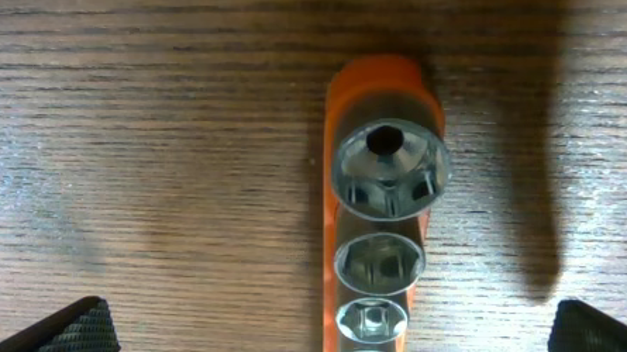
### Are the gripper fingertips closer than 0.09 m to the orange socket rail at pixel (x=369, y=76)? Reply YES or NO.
YES

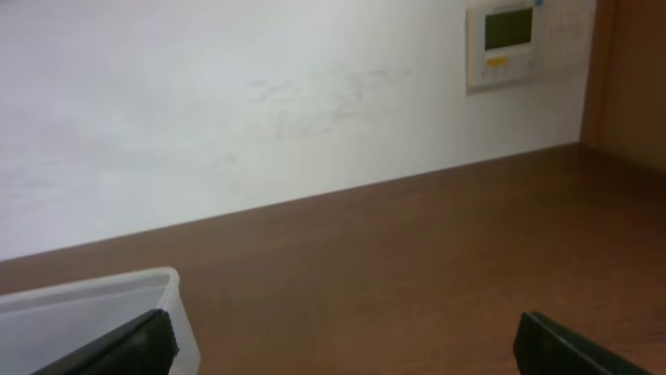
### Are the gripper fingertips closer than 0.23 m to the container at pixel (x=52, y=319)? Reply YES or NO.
NO

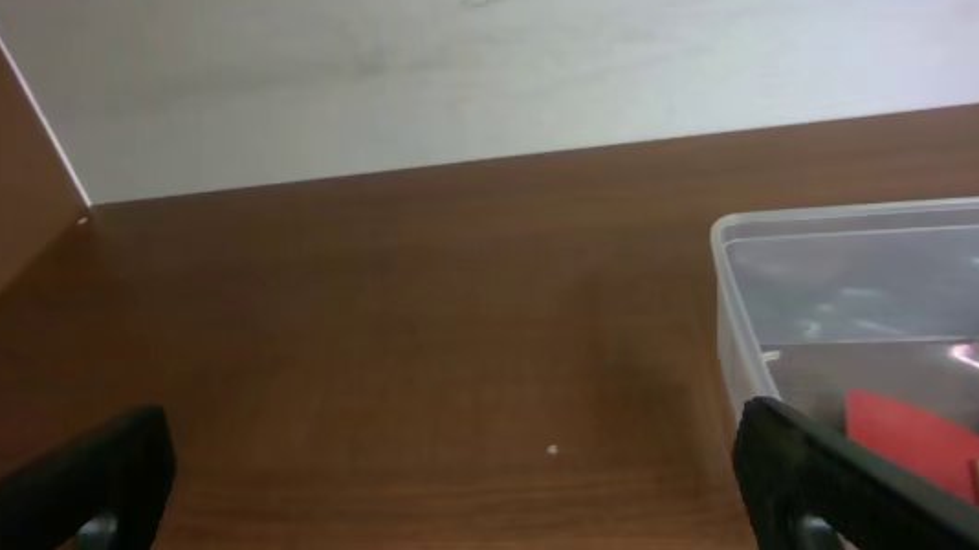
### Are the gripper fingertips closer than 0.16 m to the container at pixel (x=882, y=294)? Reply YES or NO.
NO

